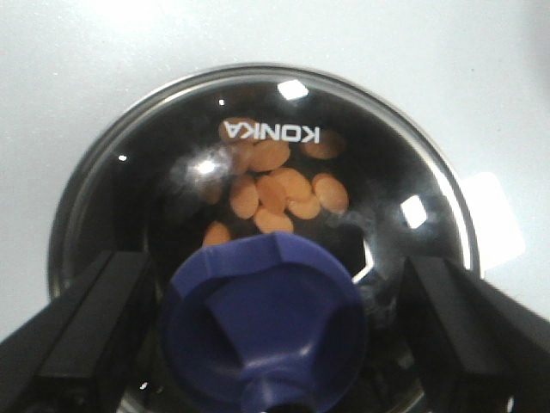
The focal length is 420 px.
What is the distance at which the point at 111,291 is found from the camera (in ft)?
0.29

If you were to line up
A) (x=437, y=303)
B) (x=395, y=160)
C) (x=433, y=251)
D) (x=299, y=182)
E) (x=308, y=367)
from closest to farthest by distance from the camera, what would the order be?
(x=437, y=303)
(x=308, y=367)
(x=433, y=251)
(x=395, y=160)
(x=299, y=182)

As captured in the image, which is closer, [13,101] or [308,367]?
[308,367]

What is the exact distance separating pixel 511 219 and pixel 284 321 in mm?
204

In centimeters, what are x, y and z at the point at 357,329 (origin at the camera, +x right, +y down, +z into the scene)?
(2.2, 3.8, 11.4)

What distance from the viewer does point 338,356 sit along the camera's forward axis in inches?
4.42

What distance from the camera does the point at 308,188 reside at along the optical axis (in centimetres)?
24.4

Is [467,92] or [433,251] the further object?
[467,92]

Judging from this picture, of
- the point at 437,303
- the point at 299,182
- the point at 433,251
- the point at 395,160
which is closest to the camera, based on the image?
the point at 437,303

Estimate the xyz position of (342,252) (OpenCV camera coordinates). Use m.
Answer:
(0.039, 0.038, 0.246)

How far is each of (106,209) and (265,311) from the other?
0.387ft

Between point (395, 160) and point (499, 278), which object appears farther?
point (499, 278)

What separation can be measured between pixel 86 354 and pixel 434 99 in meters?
0.23

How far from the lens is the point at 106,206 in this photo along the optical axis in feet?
0.64

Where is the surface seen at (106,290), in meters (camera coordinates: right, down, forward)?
(-0.035, 0.021, 0.087)

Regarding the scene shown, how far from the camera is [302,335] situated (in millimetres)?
109

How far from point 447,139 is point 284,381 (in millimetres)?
195

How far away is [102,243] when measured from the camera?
202 millimetres

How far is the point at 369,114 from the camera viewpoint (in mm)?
226

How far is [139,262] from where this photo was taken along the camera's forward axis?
9.7 centimetres

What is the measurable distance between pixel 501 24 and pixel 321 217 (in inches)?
6.00

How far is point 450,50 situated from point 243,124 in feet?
0.42

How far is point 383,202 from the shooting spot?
23.0cm
